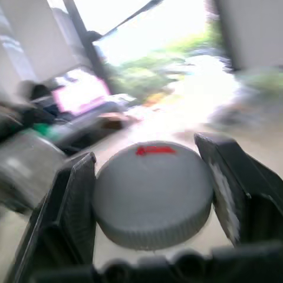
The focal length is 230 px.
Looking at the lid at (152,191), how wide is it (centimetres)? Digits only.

4.2

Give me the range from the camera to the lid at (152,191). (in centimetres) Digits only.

8.2

